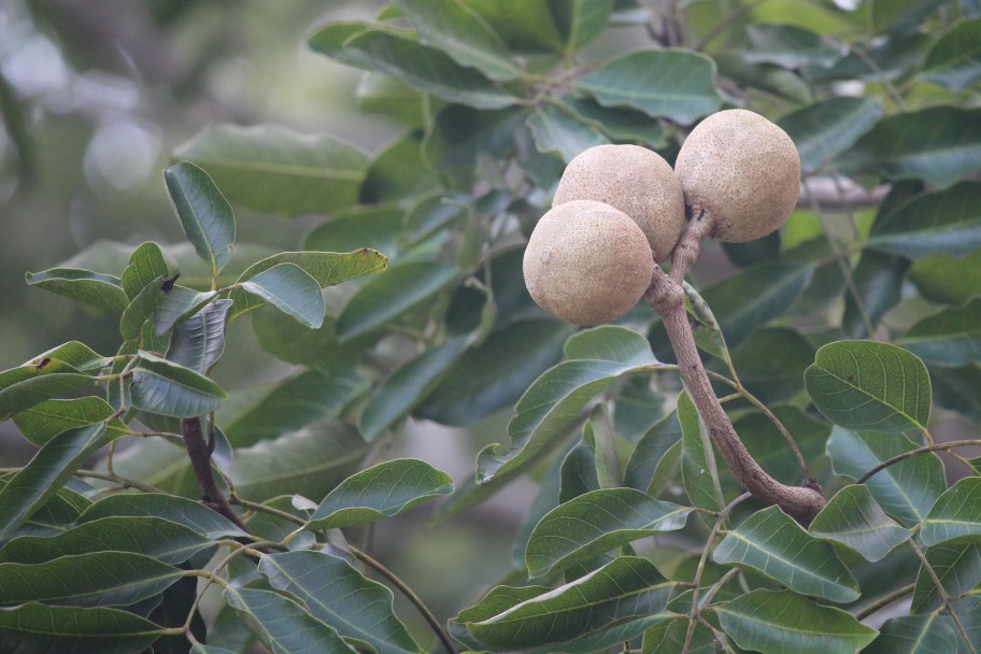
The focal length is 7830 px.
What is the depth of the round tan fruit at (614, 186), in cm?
295.4
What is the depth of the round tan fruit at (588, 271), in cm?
292.0
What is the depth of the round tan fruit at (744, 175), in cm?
296.4
